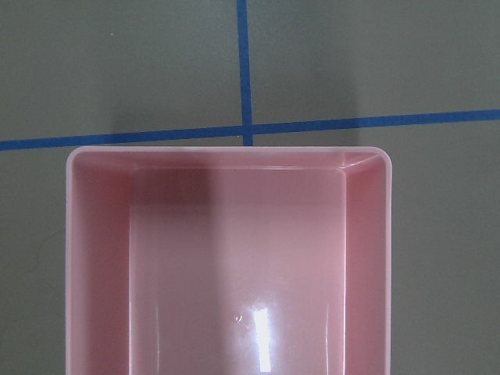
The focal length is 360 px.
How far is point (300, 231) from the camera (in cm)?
36.4
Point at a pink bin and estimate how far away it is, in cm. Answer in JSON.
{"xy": [219, 261], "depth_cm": 36.8}
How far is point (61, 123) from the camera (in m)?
0.380
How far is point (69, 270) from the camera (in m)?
0.278
